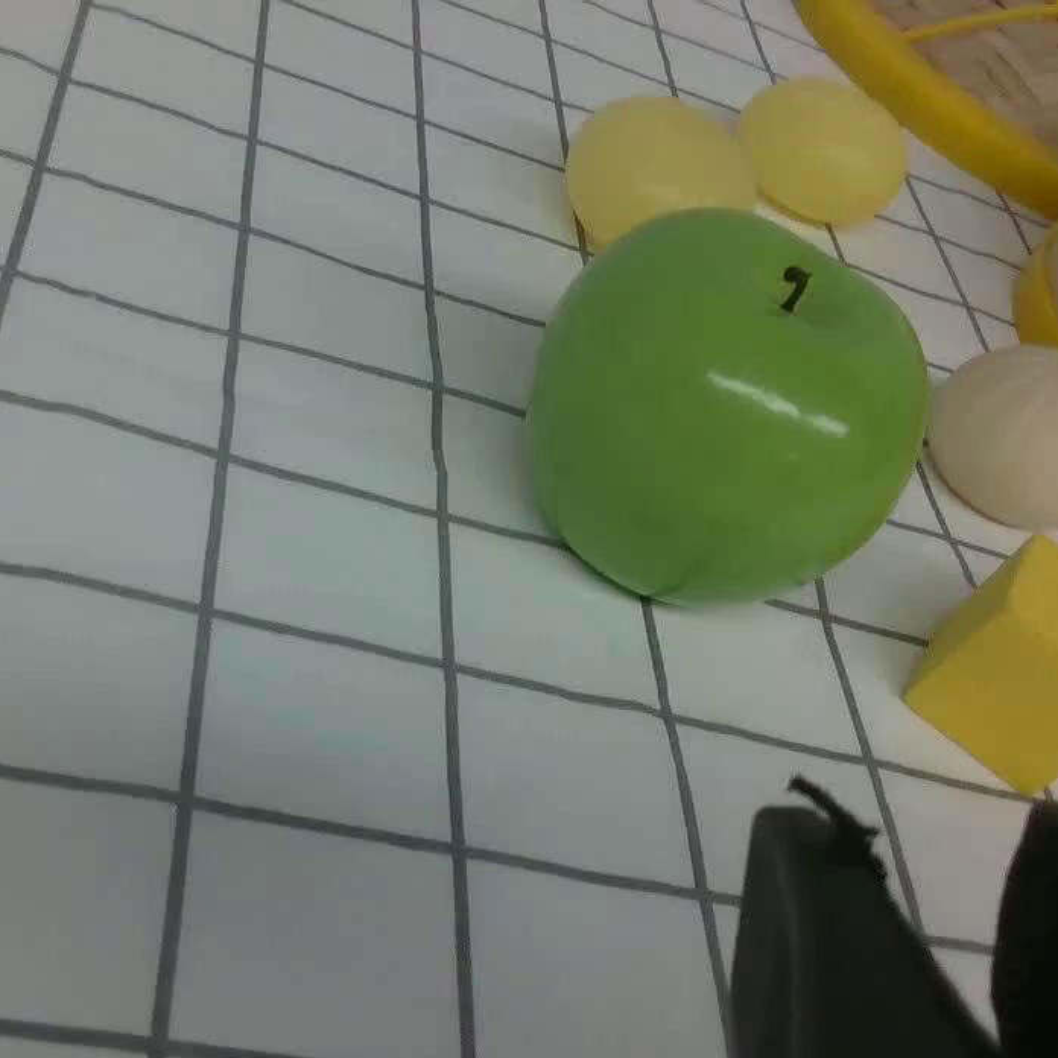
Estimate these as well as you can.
Q: Would the apple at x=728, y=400 be in the half of this photo touching the neighbouring image if the neighbour went on the right?
A: Yes.
Q: For the slowest grab of the apple, should the gripper parked at the right or left edge of the picture be used?
A: Left.
